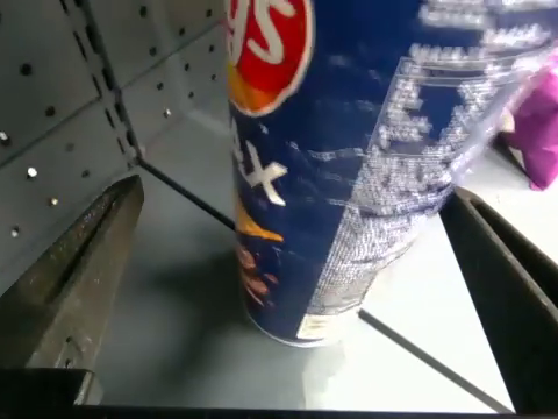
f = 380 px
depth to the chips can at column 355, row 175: 8.3 cm
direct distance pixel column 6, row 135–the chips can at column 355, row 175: 15.5 cm
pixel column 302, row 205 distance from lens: 9.4 cm
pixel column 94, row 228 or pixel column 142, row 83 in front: Pixel column 94, row 228
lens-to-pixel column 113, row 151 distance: 22.5 cm
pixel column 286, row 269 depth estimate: 11.8 cm
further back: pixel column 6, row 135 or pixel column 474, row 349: Pixel column 474, row 349
